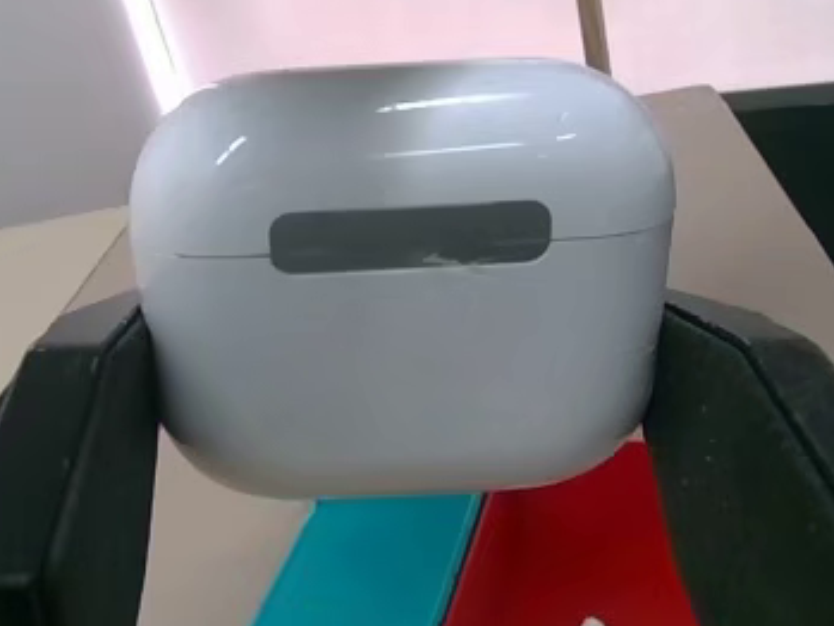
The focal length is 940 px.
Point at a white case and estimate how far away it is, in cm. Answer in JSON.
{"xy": [400, 264], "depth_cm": 8.5}
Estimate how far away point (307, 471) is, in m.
0.092
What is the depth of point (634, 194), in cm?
8.3
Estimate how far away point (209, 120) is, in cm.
8.5
